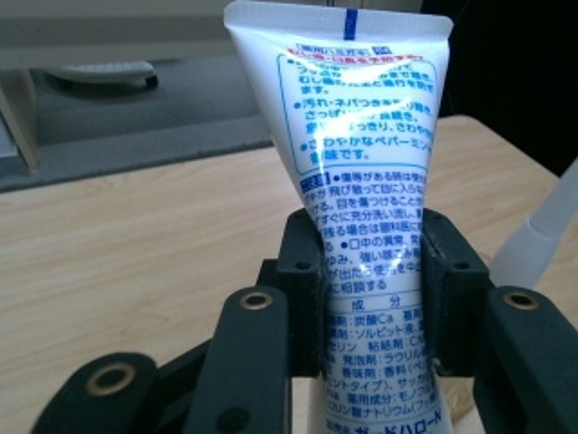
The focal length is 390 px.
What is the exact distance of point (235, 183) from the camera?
0.413 metres

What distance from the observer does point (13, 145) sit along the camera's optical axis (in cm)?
121.4

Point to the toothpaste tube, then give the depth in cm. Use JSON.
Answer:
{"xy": [351, 154], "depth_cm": 9.1}

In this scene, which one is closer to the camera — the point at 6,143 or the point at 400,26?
the point at 400,26

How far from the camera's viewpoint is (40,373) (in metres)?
0.262

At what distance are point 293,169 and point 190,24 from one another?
50.16 inches

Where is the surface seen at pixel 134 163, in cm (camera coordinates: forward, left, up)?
(131.2, 49.5, 17.2)

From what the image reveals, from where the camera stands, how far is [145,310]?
0.299 meters

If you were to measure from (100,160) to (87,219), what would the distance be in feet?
3.462

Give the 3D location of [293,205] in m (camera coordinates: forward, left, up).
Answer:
(0.395, -0.005, 0.012)

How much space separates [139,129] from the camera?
57.34 inches

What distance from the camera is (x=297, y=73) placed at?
0.095 meters

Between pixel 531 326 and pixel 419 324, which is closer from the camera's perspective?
pixel 531 326

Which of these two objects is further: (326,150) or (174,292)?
(174,292)

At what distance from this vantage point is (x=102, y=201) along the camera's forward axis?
379 mm

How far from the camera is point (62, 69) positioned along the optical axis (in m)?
1.538

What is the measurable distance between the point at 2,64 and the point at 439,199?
1.202 meters
